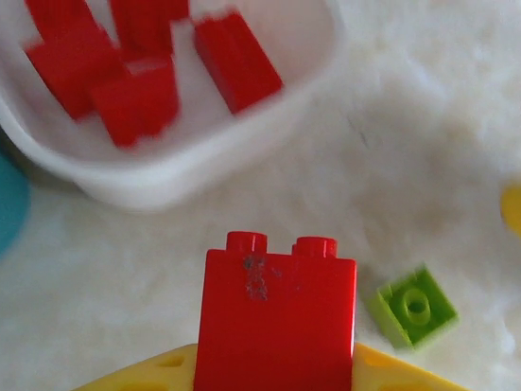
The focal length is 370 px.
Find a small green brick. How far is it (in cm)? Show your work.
Location: (408, 308)
Endpoints: (380, 329), (440, 289)
Apparent span = sqrt((440 - 380)**2 + (329 - 289)**2) = 72 px
Physical span ~ 3.6 cm
Distance = focal length * physical span / apparent span = 370 * 3.6 / 72 = 18.5 cm
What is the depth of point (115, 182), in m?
0.144
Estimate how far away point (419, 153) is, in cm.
24.0
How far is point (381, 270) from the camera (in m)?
0.210
